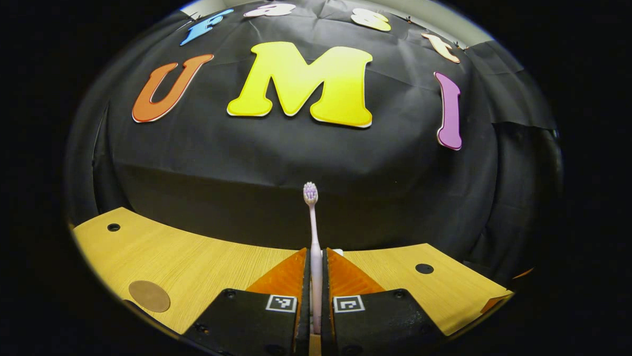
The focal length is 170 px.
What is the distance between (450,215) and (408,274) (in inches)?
14.93

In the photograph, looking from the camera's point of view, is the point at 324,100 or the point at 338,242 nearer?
the point at 324,100

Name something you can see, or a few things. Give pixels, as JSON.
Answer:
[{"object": "white toothbrush", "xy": [310, 200]}, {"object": "round brown coaster", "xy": [149, 295]}]

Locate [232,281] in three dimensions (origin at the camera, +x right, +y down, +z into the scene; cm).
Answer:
(-16.1, 22.0, 22.9)

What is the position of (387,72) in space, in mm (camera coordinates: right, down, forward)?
(212, -367, 376)

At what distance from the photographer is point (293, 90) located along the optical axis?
0.36 m

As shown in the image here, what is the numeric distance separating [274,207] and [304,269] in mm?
302

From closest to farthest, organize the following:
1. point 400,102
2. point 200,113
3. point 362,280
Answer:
point 362,280
point 200,113
point 400,102

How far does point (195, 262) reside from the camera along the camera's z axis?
0.24 metres

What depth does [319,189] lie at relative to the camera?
0.40m

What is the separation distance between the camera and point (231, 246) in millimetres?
360

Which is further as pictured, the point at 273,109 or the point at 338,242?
the point at 338,242

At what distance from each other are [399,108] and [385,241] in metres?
0.45

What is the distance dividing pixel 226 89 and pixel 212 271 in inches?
19.40

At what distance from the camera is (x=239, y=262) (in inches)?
11.85

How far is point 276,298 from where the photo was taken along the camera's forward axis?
0.197 feet

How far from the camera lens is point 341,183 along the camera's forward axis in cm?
40.0

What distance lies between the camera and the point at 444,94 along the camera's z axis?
14.98 inches
